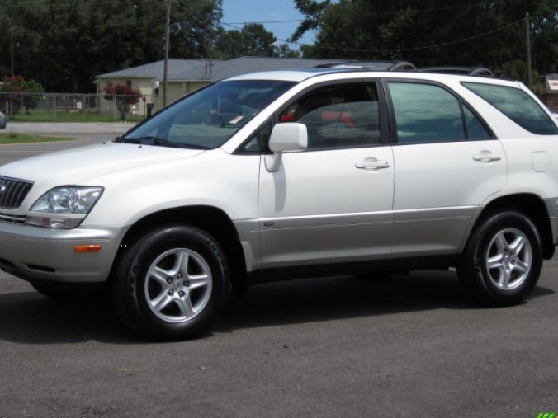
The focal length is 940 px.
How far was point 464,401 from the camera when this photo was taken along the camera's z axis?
5.15 metres

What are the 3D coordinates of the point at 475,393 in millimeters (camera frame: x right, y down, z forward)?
(1101, 1038, 5294)

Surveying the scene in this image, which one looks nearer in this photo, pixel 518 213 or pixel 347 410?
pixel 347 410

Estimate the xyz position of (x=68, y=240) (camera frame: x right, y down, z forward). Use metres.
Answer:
(-1.31, 0.20, 5.89)

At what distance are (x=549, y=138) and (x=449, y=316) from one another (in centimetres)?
180

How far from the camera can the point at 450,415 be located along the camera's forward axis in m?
4.91

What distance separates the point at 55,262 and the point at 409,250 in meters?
2.70

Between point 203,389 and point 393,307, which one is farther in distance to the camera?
point 393,307

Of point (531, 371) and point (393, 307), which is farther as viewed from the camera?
point (393, 307)

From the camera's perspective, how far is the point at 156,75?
77583 mm

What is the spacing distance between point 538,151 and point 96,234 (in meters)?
3.82

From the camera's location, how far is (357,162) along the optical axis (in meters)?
6.89

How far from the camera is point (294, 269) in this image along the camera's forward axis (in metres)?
6.73

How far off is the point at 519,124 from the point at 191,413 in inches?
167

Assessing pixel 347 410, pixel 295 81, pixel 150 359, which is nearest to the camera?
pixel 347 410

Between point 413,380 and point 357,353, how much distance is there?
2.20 feet

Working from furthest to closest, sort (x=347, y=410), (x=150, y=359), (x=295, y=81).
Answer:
(x=295, y=81) → (x=150, y=359) → (x=347, y=410)

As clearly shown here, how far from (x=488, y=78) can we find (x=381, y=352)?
9.68ft

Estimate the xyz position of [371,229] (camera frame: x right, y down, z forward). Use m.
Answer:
(0.68, 0.15, 6.93)

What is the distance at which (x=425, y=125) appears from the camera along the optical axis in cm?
734

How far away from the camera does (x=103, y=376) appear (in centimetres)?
546

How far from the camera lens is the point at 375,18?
79785 millimetres

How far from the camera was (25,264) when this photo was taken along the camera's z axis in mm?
6066
